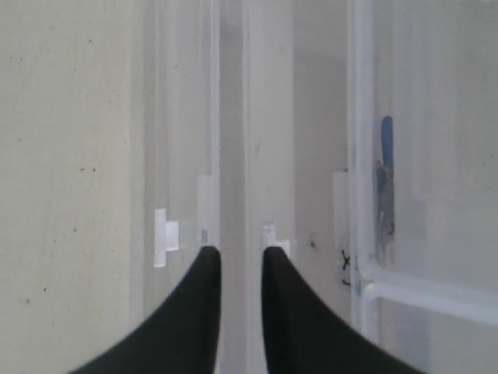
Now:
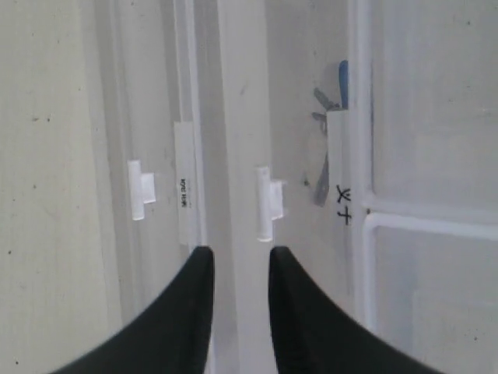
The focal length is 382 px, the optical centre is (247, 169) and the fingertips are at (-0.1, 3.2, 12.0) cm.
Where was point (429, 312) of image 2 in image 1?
out of view
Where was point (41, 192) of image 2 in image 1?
[80, 235]
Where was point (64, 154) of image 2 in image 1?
[105, 201]
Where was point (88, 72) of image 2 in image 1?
[134, 127]
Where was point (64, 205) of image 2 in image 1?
[99, 248]
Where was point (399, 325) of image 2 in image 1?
out of view
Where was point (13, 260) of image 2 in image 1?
[47, 297]
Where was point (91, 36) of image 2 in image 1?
[139, 95]
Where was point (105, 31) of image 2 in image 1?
[151, 91]
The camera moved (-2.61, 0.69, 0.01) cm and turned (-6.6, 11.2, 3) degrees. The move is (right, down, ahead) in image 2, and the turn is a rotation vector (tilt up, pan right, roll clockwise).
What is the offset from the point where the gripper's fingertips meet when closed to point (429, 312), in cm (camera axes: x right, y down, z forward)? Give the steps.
In image 1: out of view, so can't triangulate
Depth ≈ 13.4 cm
Right of the camera = (x - centre x) * depth / focal length = (429 - 247) * 13.4 / 382 = 6.4 cm
Down from the camera = (y - centre y) * depth / focal length = (312 - 169) * 13.4 / 382 = 5.0 cm
Offset = (right, down, depth) - fingertips = (6.4, 5.0, 13.4) - (-0.1, 3.2, 12.0) = (6.5, 1.8, 1.4) cm
Is that point where the fingertips would close? no
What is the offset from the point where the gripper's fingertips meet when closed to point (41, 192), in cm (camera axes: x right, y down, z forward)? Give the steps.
In image 1: (80, 235)
Lens distortion: small
Corrected for the turn = (80, 235) rotated by (6.6, -11.2, -3) degrees = (-12, 207)
Parallax in x = -12 - 41 = -53 px
Pixels from centre = -12 - 247 = -259 px
Depth = (focal length * move right - pixels from centre * move ahead) / parallax = (382 * (-2.61) - (-259) * 0.01) / (-53) = (-997.02 - (-2.59)) / (-53) = -994.43 / (-53) = 18.8 cm
Right of the camera = (x - centre x) * depth / focal length = (41 - 247) * 18.8 / 382 = -10.1 cm
Down from the camera = (y - centre y) * depth / focal length = (192 - 169) * 18.8 / 382 = 1.1 cm
Offset = (right, down, depth) - fingertips = (-10.1, 1.1, 18.8) - (-0.1, 3.2, 12.0) = (-10.0, -2.1, 6.8) cm
Is that point where the fingertips would close? no
